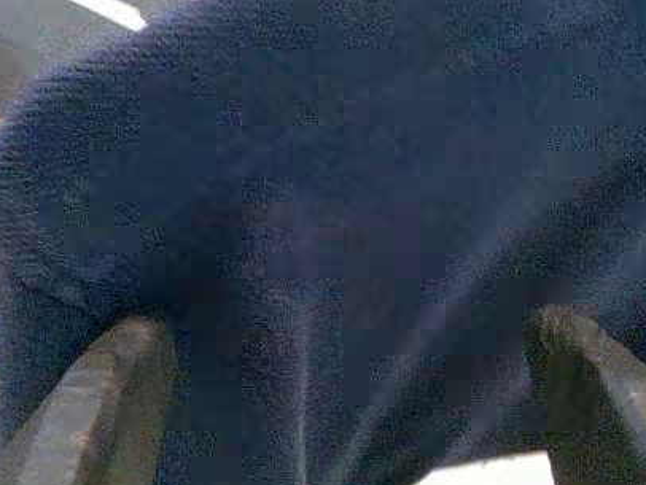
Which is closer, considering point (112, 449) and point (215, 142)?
point (112, 449)

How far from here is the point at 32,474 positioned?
63 mm

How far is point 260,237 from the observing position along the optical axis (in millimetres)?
104

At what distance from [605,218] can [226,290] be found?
0.102 m

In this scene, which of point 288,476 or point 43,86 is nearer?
point 43,86

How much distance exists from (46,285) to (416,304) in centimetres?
7.6

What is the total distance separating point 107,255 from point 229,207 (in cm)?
2.0

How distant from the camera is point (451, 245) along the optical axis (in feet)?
0.438

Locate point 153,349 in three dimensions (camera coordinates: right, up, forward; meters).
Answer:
(-0.024, -0.015, 0.088)

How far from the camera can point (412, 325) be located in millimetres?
144

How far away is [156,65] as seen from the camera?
8.7 cm

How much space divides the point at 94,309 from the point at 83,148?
0.080ft

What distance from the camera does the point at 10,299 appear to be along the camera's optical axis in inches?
3.72

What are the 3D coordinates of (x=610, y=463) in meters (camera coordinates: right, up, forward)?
(0.034, -0.026, 0.077)

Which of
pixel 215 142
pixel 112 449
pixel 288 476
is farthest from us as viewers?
pixel 288 476

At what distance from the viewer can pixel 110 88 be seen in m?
0.086

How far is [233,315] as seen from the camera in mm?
104
